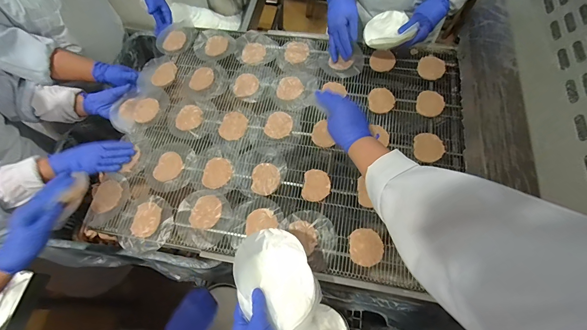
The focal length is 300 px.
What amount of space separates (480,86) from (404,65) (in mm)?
220

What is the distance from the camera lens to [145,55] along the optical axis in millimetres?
1080

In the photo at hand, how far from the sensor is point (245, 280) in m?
0.49

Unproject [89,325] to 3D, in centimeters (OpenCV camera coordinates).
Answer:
(-78.2, 61.6, 116.4)

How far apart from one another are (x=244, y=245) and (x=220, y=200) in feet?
0.54

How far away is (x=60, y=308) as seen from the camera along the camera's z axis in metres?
1.10

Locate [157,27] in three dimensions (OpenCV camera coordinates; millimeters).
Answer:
(-446, -451, 998)

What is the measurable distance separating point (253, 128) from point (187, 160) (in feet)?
0.56

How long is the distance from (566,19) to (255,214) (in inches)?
24.14

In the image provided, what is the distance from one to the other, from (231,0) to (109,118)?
68.2 centimetres

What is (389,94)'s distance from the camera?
2.403 ft

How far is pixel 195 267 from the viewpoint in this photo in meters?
0.73

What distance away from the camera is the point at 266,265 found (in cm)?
50.4

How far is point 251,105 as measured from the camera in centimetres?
75.2

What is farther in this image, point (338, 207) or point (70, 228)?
point (70, 228)

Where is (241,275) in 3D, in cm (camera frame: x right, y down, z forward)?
(-8.4, 17.9, 49.2)

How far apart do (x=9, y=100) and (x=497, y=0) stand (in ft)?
3.71

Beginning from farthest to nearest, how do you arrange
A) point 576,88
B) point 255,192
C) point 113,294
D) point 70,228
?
1. point 113,294
2. point 70,228
3. point 255,192
4. point 576,88

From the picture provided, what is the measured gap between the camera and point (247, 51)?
0.83m

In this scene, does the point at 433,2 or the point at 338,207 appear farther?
the point at 433,2

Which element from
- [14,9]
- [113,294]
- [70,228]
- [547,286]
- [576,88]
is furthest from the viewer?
[113,294]

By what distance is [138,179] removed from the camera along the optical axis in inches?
27.04

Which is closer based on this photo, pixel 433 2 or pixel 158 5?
pixel 433 2
